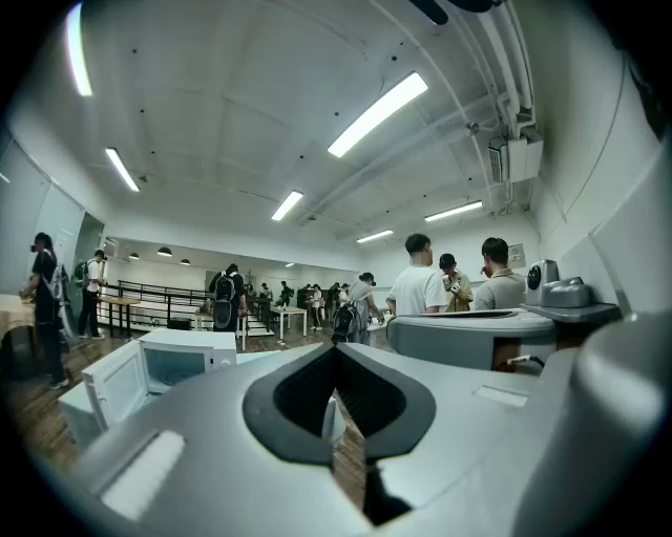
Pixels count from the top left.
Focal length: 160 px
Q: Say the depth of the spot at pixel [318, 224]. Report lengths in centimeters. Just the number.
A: 501.9
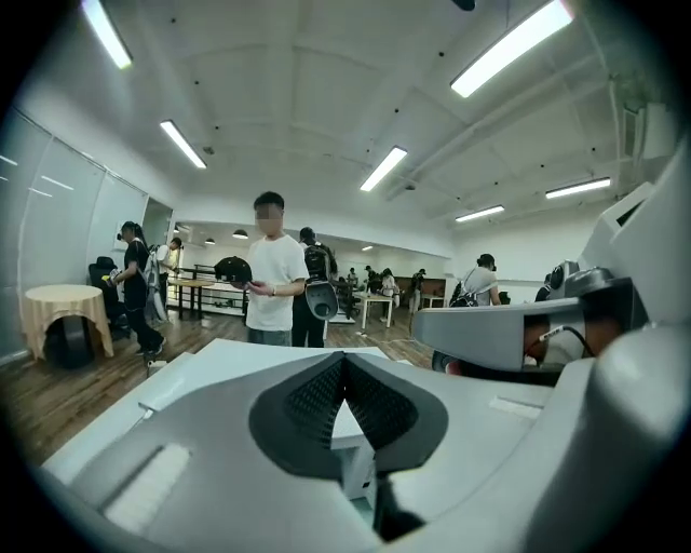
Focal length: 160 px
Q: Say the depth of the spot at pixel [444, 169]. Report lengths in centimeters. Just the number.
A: 256.0
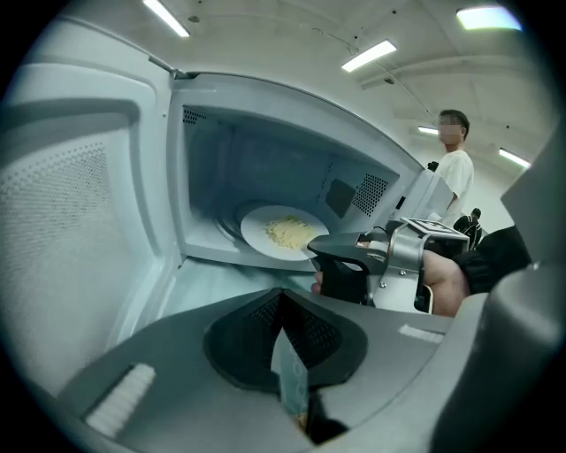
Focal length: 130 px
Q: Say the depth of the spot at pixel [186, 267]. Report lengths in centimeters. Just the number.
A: 18.8
